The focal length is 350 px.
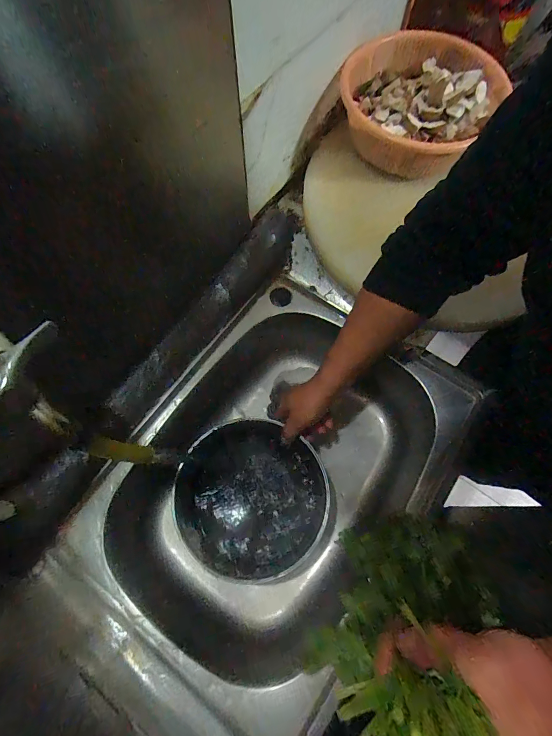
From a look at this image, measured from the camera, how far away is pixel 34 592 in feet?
1.447

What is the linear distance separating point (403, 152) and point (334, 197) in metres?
0.118

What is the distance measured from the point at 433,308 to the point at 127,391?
1.475ft

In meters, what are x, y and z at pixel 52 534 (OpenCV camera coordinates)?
(-0.304, 0.227, 0.477)

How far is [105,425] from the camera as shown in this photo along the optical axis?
52.3 centimetres

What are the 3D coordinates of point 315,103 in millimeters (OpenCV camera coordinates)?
(60, -405, 544)

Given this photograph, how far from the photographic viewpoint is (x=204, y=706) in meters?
0.421

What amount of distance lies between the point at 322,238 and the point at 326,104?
0.655ft

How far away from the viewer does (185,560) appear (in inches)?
24.74

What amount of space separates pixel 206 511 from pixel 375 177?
2.062 feet

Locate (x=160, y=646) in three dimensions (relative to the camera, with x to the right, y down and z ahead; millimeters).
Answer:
(-150, 359, 453)

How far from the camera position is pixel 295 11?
0.396 metres

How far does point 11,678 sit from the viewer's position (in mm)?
385

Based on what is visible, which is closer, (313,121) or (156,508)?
(313,121)

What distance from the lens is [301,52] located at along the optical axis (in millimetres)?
451

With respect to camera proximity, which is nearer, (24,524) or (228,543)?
(24,524)

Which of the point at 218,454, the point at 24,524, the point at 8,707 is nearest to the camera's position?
the point at 8,707

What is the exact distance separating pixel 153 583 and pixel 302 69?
84.5 centimetres

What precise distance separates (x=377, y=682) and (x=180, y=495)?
0.478 metres

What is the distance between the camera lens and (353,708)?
185 mm

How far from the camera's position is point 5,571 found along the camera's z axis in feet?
1.433

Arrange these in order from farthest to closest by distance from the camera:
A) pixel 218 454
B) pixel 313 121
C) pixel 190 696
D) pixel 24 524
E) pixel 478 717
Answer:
1. pixel 218 454
2. pixel 313 121
3. pixel 24 524
4. pixel 190 696
5. pixel 478 717
